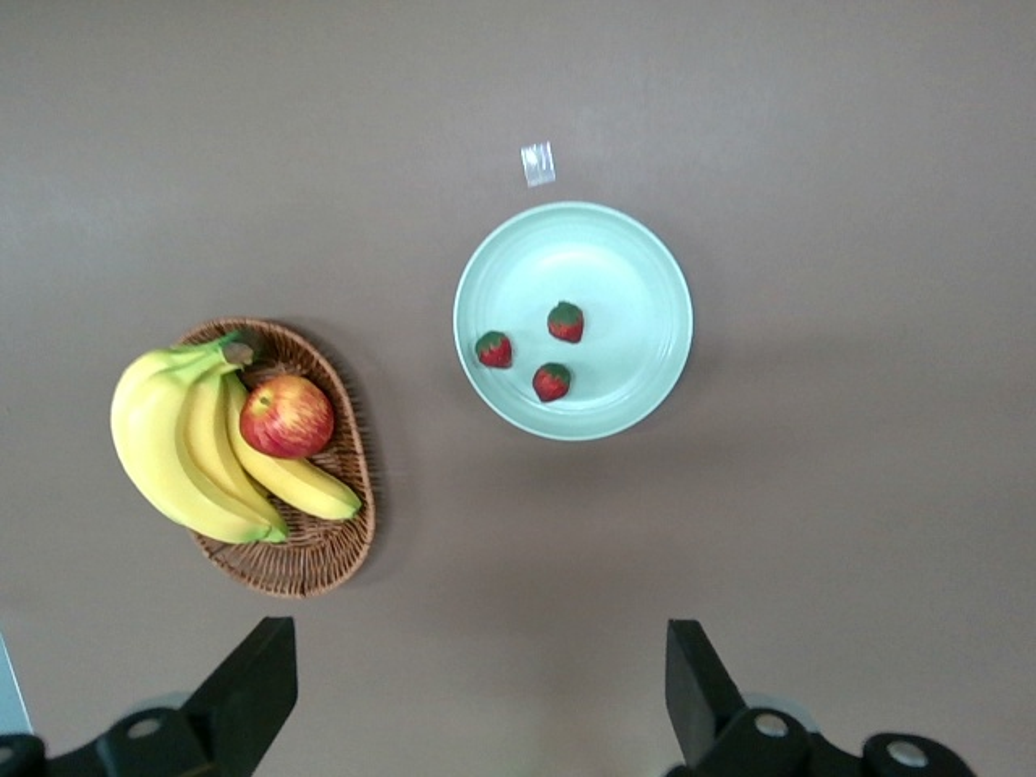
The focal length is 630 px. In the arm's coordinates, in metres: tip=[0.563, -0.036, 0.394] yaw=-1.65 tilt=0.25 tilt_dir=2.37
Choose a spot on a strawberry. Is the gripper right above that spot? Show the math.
Strawberry: pixel (552, 381)
Spot straight below the gripper: (585, 340)
Error right in the image ≈ -0.025 m
Error up in the image ≈ -0.030 m
Image right, in the arm's axes = (cos(yaw), sin(yaw)) = (cos(-1.65), sin(-1.65)) = (-0.079, -0.997)
Image up, in the arm's axes = (-sin(yaw), cos(yaw)) = (0.997, -0.079)
Move = error right × image right + error up × image up = -0.025 × (-0.079, -0.997) + (-0.030) × (0.997, -0.079) = (-0.028, 0.027) m
Goal = tip + move = (0.563, -0.036) + (-0.028, 0.027) = (0.535, -0.009) m
Distance to move = √((-0.028)² + 0.027²) = 0.039 m
Lined up (within 0.02 m)? 0.039 ≥ 0.02, so no
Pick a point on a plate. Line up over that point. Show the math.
Plate: pixel (585, 254)
Spot straight below the gripper: (585, 340)
Error right in the image ≈ -0.001 m
Error up in the image ≈ 0.072 m
Image right, in the arm's axes = (cos(yaw), sin(yaw)) = (cos(-1.65), sin(-1.65)) = (-0.079, -0.997)
Image up, in the arm's axes = (-sin(yaw), cos(yaw)) = (0.997, -0.079)
Move = error right × image right + error up × image up = -0.001 × (-0.079, -0.997) + 0.072 × (0.997, -0.079) = (0.072, -0.005) m
Goal = tip + move = (0.563, -0.036) + (0.072, -0.005) = (0.635, -0.041) m
Distance to move = √(0.072² + (-0.005)²) = 0.072 m
Lined up before the move (within 0.02 m)? 0.072 ≥ 0.02, so no
